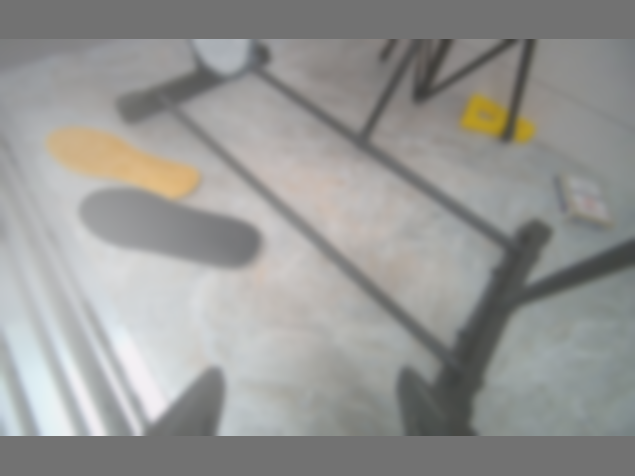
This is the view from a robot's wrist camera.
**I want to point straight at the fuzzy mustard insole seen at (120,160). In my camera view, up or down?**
Up

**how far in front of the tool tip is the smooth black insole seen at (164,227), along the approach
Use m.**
0.199 m

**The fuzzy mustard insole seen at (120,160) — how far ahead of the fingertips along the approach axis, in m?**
0.280 m

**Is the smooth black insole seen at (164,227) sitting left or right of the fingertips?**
Left

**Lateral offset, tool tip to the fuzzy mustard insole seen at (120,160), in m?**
Left: 0.278 m

